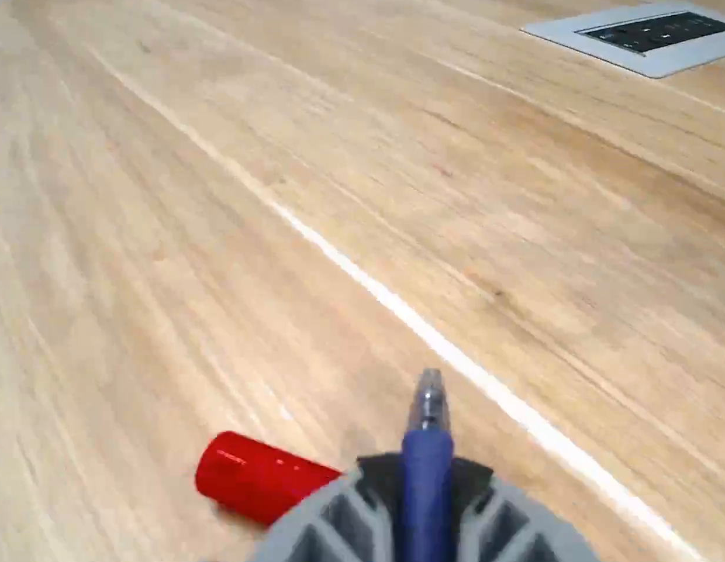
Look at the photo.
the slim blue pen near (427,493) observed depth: 3.9 inches
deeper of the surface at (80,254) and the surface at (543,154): the surface at (543,154)
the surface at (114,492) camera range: 5.4 inches
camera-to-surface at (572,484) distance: 5.2 inches
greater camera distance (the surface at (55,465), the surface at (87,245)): the surface at (87,245)
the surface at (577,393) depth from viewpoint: 6.0 inches
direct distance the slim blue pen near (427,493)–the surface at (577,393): 2.9 inches
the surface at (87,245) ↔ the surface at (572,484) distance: 7.4 inches
